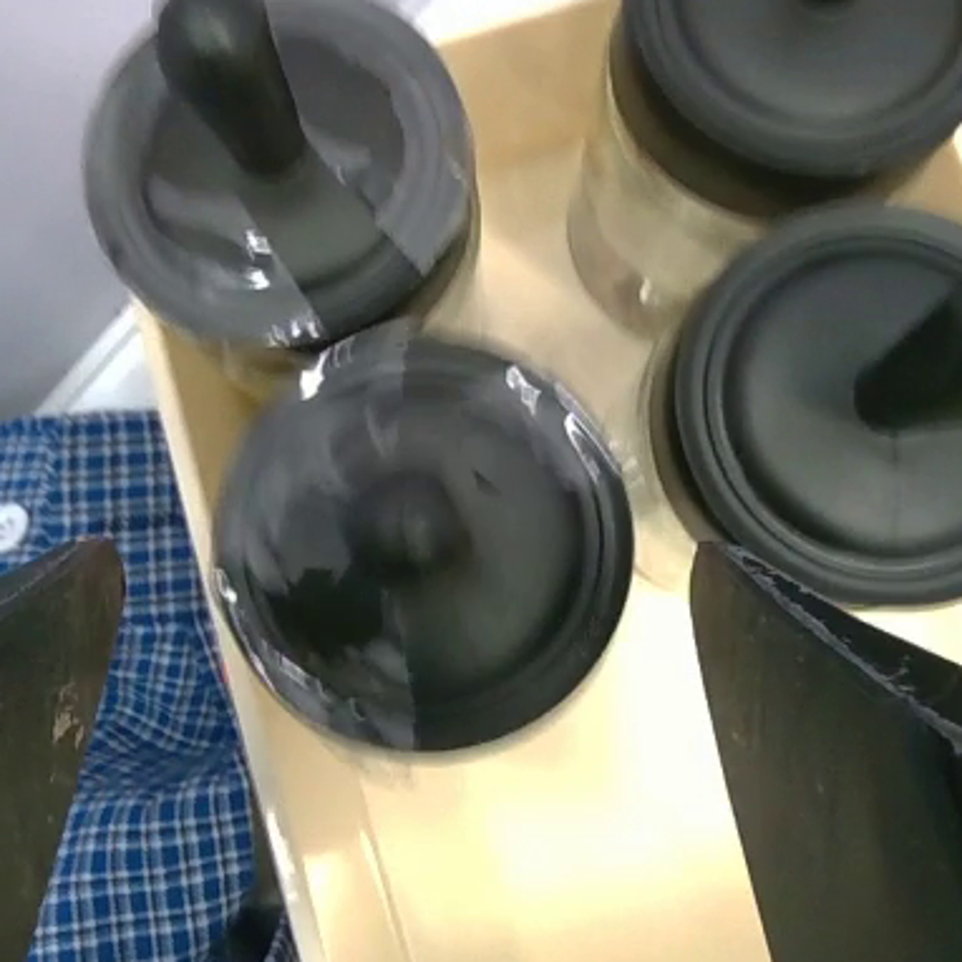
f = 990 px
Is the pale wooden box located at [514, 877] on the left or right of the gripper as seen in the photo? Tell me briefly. To center on the pale wooden box located at [514, 877], the arm must translate right.
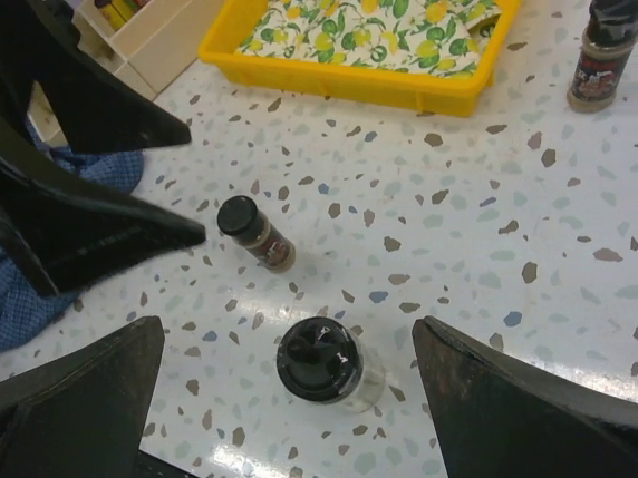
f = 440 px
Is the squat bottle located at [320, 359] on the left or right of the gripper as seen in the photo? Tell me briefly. To center on the squat bottle located at [320, 359], the arm must translate right.
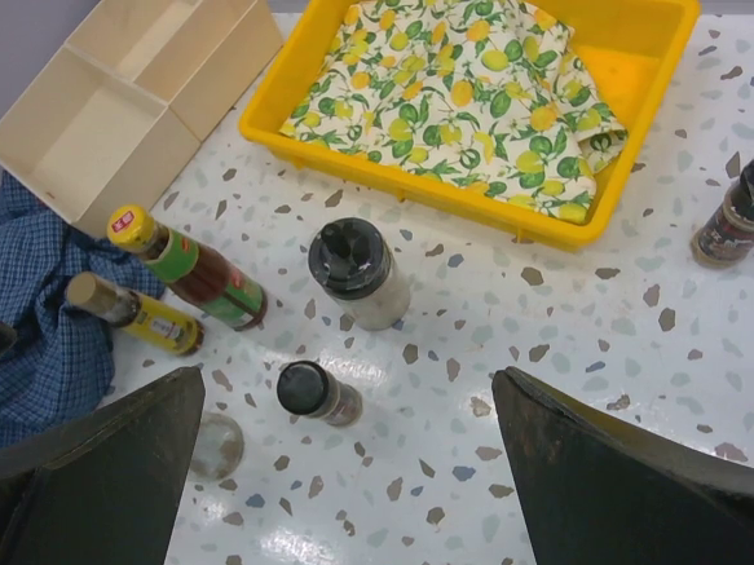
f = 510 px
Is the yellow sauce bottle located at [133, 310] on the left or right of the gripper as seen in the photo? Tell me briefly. To center on the yellow sauce bottle located at [133, 310], the arm must translate left.
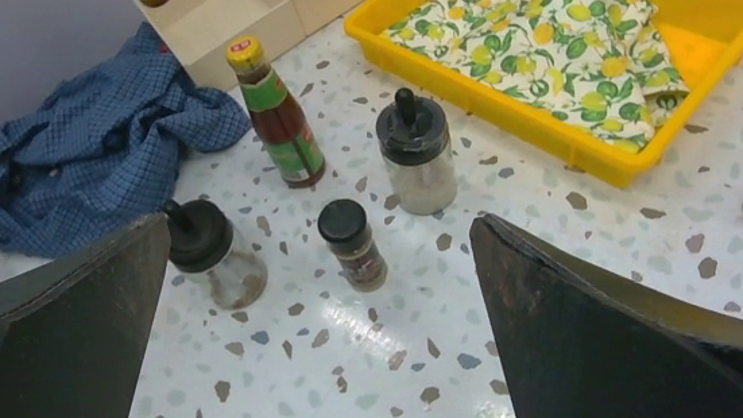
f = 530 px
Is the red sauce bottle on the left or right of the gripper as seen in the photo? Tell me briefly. To center on the red sauce bottle, the arm must translate left.
